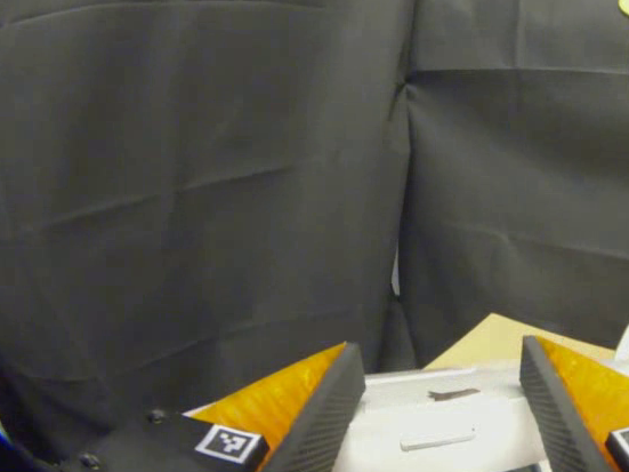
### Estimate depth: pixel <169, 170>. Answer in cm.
68.2cm

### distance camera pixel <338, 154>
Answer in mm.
809mm

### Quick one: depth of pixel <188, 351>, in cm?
80.6cm

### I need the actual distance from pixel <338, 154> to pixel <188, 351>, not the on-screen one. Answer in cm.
63.7cm

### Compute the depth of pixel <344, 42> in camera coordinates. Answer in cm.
72.0cm

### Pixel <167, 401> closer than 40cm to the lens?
No

